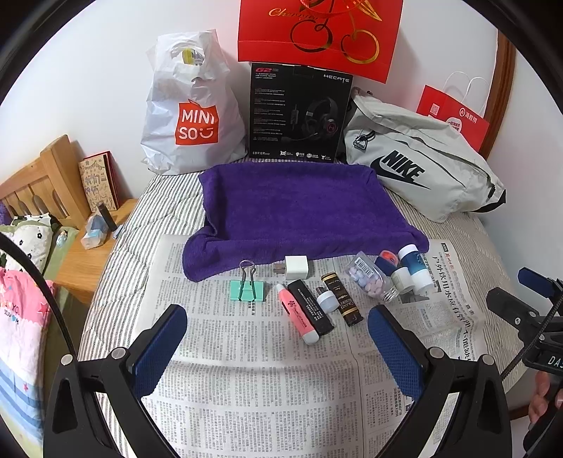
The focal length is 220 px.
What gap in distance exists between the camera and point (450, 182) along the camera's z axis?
325mm

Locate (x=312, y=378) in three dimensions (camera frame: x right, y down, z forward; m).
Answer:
(0.037, 0.145, 0.201)

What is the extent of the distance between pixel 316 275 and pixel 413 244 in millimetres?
186

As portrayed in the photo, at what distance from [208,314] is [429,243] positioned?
403mm

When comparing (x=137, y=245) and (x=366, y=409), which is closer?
(x=366, y=409)

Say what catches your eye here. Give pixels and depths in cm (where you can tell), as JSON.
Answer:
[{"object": "purple towel", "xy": [302, 208], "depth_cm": 38.0}, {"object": "black stick", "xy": [311, 307], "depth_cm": 25.6}, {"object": "dark lip-balm tube", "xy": [343, 302], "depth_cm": 26.2}, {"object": "wooden nightstand", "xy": [84, 260]}, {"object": "green binder clip", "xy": [247, 289], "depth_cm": 26.3}, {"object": "white shopping bag", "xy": [190, 105], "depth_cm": 31.3}]

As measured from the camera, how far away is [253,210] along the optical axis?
36.8 centimetres

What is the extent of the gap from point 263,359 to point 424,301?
25.5 cm

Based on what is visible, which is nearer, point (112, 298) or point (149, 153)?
point (112, 298)

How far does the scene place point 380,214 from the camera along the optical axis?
387 millimetres

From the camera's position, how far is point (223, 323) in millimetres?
245

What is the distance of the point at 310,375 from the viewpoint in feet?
0.668

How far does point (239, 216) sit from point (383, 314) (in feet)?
0.978

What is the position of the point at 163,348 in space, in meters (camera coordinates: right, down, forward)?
(-0.050, 0.045, 0.077)

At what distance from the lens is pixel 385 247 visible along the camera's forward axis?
317mm

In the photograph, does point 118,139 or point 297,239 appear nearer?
point 297,239

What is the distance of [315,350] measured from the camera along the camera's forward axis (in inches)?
9.06

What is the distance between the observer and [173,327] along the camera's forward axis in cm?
9.0
